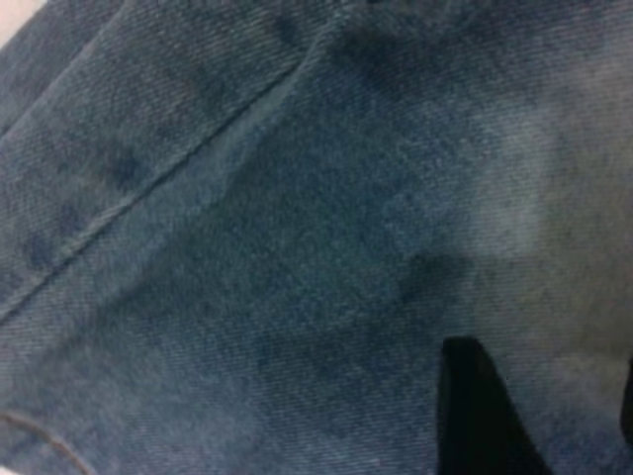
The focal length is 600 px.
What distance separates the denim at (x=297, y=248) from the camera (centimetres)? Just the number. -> 12.8
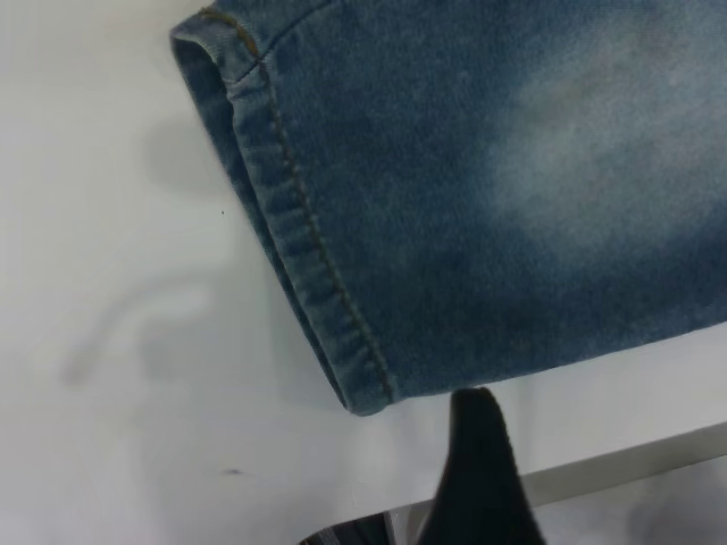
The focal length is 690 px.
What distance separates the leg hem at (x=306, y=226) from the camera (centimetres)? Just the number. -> 24.7
